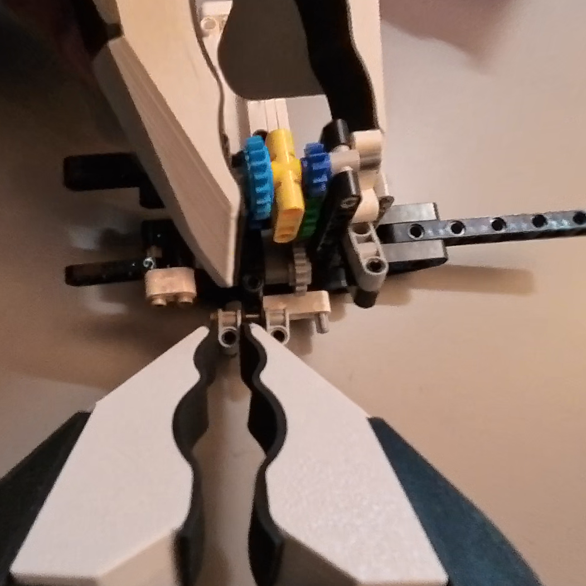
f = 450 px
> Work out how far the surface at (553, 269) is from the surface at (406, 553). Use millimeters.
193 mm.
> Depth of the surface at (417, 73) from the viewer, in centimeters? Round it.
25 cm.
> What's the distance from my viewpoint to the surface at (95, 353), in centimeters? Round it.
15 cm.
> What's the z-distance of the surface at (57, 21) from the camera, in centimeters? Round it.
12 cm.
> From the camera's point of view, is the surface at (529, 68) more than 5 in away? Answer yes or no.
Yes.
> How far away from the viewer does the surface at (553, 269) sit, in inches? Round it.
9 in.
